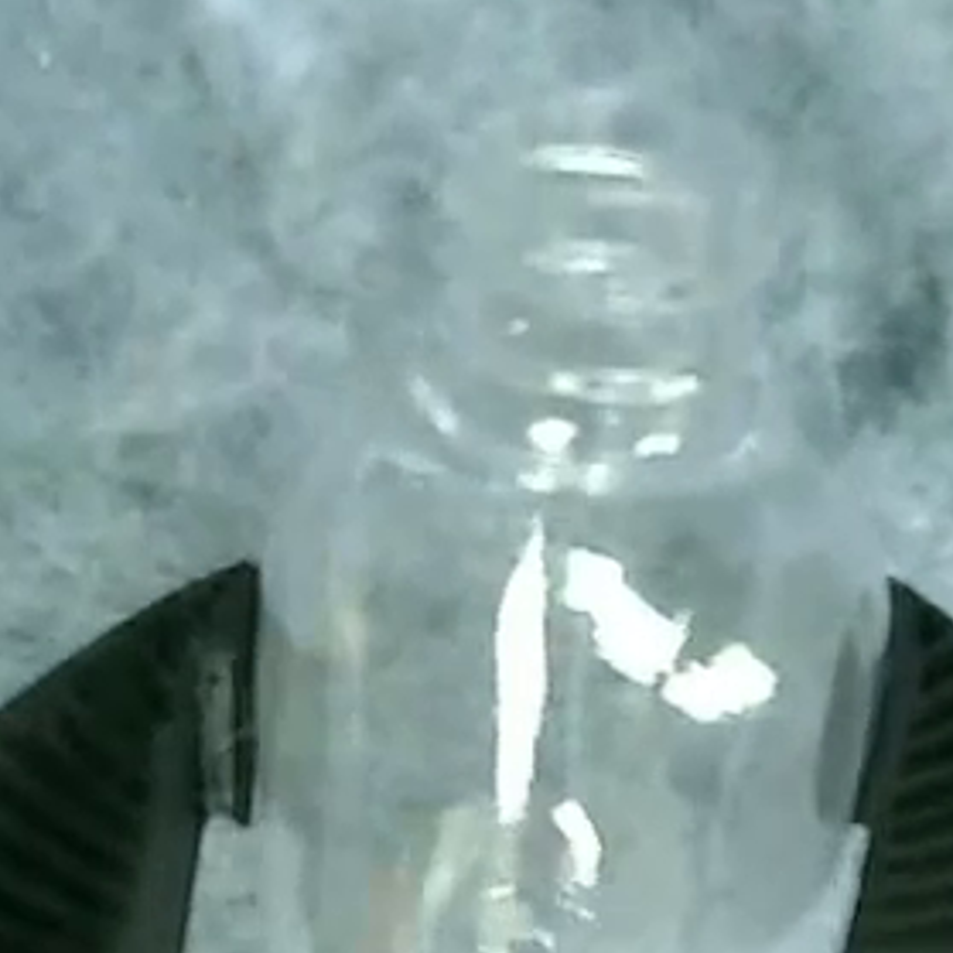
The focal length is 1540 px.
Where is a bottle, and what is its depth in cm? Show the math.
Position in the image: (578, 619)
Endpoints: (268, 619), (886, 619)
Span in the image = 886 − 268 = 618 px
Physical span ≈ 4.6 cm
Depth = focal length × physical span / span in the image = 1540 × 4.6 / 618 = 11.5 cm
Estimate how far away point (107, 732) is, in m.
0.102
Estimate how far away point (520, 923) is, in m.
0.121
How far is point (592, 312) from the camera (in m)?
0.107
